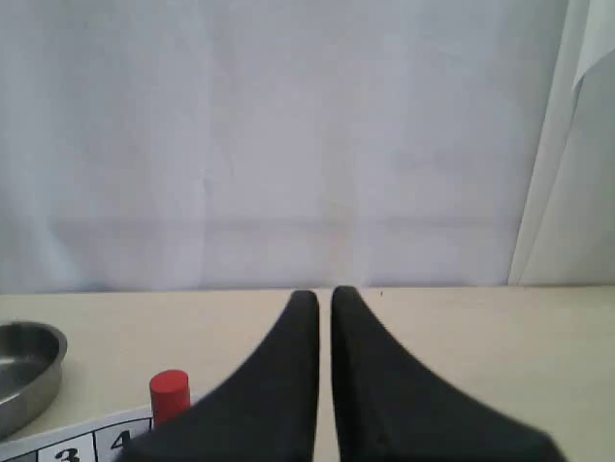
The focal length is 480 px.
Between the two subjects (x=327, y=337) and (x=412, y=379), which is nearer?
(x=412, y=379)

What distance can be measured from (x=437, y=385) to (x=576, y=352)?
1.970 ft

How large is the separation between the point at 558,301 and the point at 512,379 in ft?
0.780

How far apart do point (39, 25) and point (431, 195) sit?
1.880 feet

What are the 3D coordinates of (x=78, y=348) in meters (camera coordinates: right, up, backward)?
(-0.275, -0.141, -0.584)

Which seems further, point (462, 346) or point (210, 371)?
point (462, 346)

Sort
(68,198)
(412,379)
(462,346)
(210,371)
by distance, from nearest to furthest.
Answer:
(412,379)
(210,371)
(462,346)
(68,198)

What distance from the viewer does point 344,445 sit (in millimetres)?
99

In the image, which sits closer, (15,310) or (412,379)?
(412,379)

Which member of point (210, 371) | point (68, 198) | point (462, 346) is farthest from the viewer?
point (68, 198)

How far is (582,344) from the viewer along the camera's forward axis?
1.963 ft

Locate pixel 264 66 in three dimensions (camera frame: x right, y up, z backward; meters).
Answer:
(-0.058, 0.219, -0.630)

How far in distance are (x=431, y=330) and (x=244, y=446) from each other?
60.5cm

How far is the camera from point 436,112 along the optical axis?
0.660 m

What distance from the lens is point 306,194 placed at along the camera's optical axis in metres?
0.698

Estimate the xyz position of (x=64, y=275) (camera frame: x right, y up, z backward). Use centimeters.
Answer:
(-36.8, -6.6, -73.2)

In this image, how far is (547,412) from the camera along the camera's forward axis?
477 mm

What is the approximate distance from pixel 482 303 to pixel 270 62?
1.483ft

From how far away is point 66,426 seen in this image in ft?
1.491

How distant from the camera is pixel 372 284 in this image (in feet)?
2.477

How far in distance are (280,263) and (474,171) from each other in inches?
12.49

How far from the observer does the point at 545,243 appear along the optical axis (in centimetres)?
72.7

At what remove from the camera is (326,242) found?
727 mm
